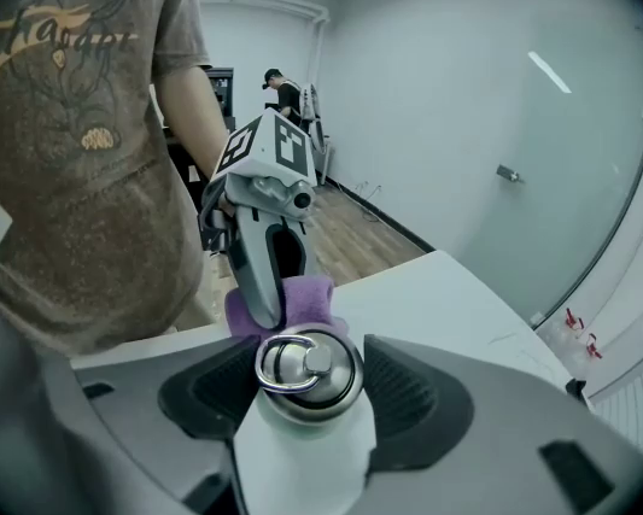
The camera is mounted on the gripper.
Could you work out the distance between the ringed metal lid seen at (307, 367) and pixel (322, 192)?
about 310.1cm
Could you work out the distance between pixel (270, 347) and pixel (396, 177)?
about 224.7cm
Could you work out the distance between pixel (222, 363) and pixel (267, 226)?
about 12.0cm
Could you work out the distance between pixel (250, 397) and pixel (367, 197)?
about 259.7cm
Depth of the ringed metal lid seen at (307, 367) from the viewer?
about 7.4cm
Distance of pixel (367, 197) from the lens?
about 241.7cm
which is deeper pixel (250, 397) or pixel (322, 192)
pixel (322, 192)
Please report the distance between the lens and pixel (222, 363).
about 5.8cm
